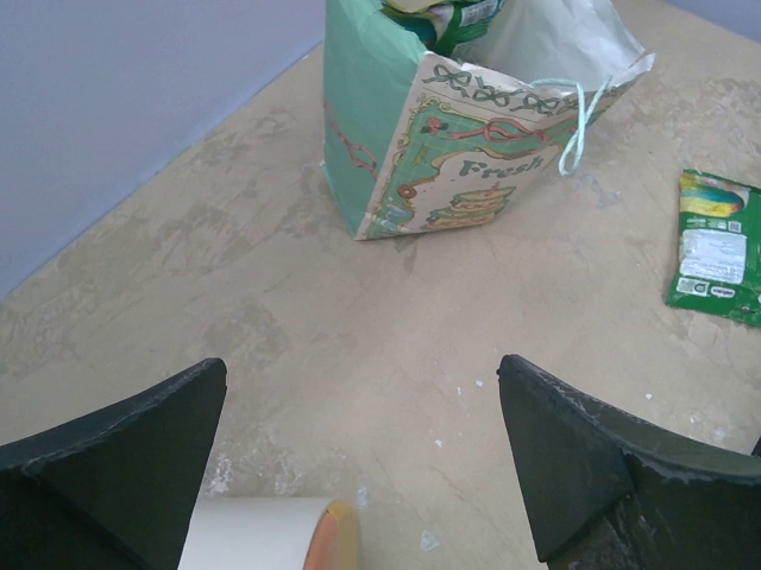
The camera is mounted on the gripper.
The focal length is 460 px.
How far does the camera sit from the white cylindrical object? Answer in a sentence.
The z-distance from the camera to the white cylindrical object is 23.4cm.
